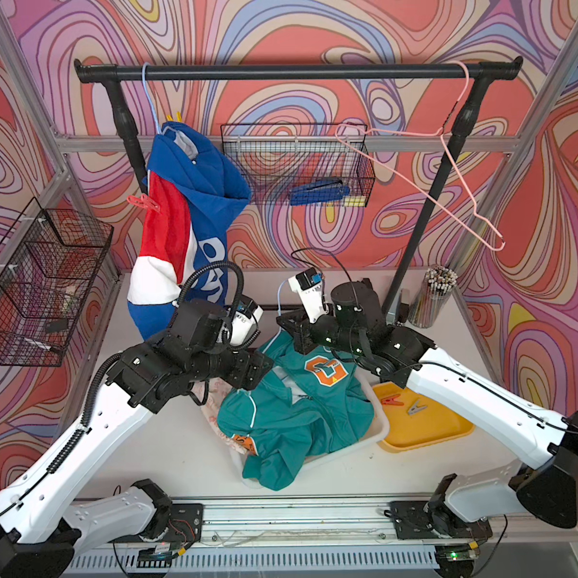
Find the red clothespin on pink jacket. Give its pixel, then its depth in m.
(390, 400), 0.916 m
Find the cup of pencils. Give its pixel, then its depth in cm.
(439, 282), 94.7 cm
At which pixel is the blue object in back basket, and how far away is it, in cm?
(325, 190), 92.1 cm
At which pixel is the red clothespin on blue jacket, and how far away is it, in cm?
(144, 202), 54.3 cm
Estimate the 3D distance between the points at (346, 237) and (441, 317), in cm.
38.7
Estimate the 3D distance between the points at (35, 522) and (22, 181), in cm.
74.4
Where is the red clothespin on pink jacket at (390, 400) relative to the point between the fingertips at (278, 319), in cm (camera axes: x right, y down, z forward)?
29.8, 21.9, 19.6
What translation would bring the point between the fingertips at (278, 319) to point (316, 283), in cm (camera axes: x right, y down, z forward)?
6.5, -6.8, -10.0
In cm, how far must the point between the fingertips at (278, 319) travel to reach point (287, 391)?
14.5
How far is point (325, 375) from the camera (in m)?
0.760
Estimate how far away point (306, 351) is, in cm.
63.9
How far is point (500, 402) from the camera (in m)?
0.455
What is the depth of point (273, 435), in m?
0.728
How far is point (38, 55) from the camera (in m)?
0.772
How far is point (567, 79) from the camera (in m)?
0.786
